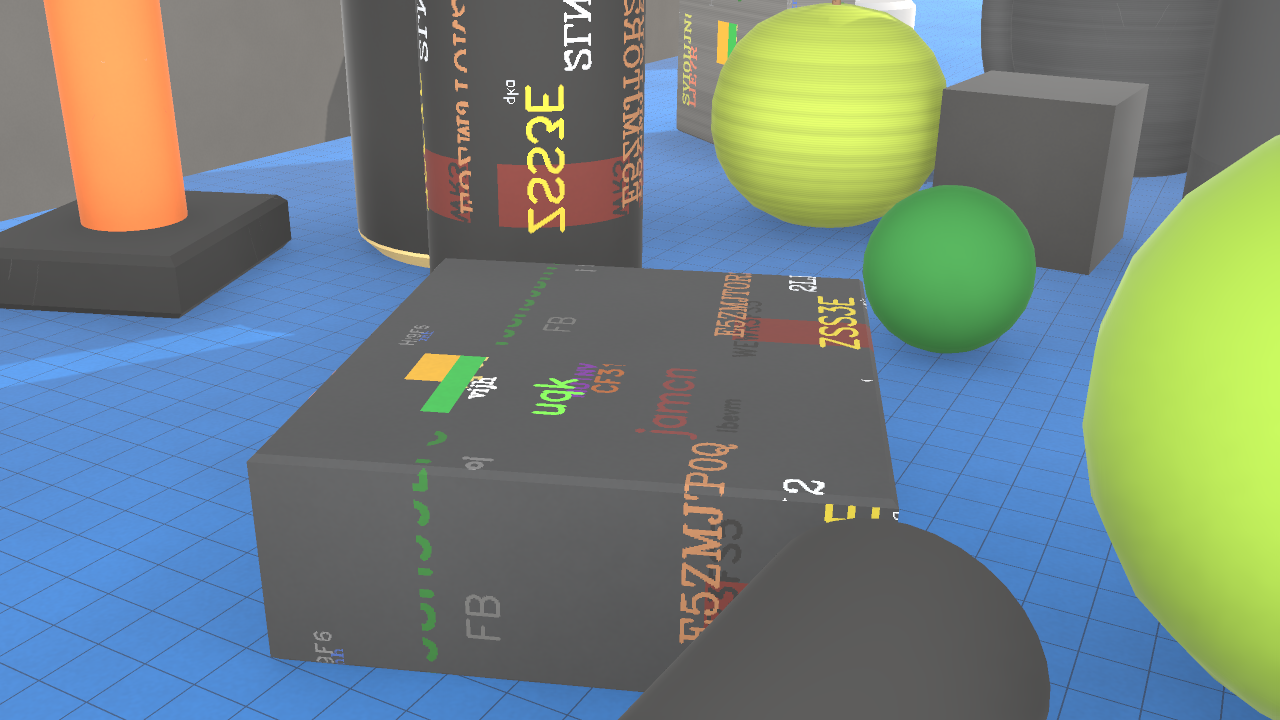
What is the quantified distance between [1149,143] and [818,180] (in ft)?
0.54

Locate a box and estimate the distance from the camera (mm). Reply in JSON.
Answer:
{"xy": [564, 468], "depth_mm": 138}

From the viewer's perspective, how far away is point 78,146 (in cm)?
27.8

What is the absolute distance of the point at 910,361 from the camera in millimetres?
252

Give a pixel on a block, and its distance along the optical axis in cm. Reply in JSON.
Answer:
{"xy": [1047, 156], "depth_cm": 30.7}

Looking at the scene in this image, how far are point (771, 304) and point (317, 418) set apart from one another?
79mm

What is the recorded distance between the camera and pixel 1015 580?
17.2 centimetres

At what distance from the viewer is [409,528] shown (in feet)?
0.46

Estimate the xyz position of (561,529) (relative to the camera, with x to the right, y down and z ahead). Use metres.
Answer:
(-0.009, 0.020, 0.138)

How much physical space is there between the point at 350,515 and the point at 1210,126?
8.19 inches

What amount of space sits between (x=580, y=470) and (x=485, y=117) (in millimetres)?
109

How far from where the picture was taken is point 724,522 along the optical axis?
0.14 m

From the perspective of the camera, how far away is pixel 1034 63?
16.65 inches

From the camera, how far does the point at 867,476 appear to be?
137 millimetres

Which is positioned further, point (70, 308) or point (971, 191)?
point (70, 308)

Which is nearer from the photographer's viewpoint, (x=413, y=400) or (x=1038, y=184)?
(x=413, y=400)

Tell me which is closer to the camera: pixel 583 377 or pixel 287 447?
pixel 287 447

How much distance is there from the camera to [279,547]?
14.4cm

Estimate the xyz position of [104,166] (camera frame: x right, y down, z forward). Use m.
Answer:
(-0.127, -0.046, 0.278)
